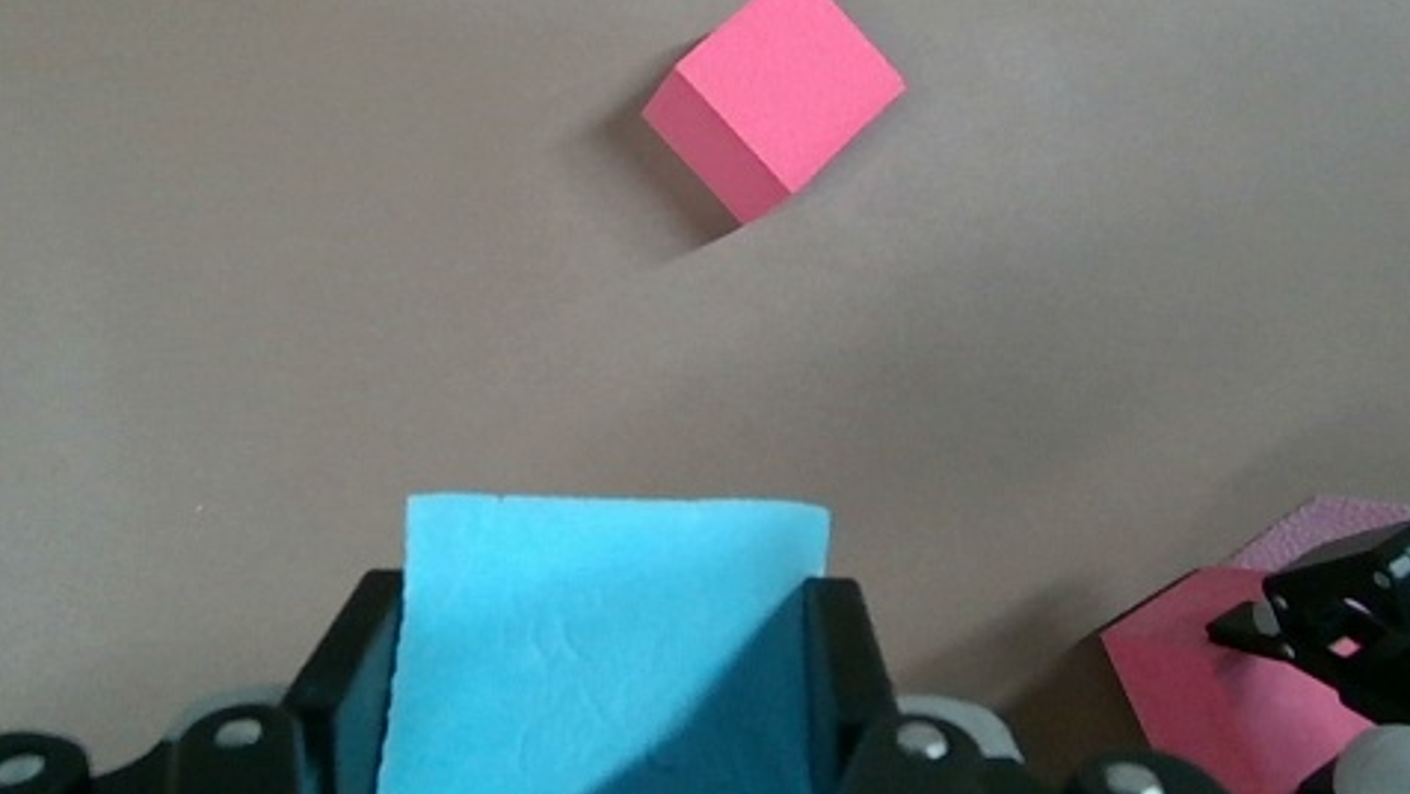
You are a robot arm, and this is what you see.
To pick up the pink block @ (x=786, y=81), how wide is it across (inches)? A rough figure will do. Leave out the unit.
3
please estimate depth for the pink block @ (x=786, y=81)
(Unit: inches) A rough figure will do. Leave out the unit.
16
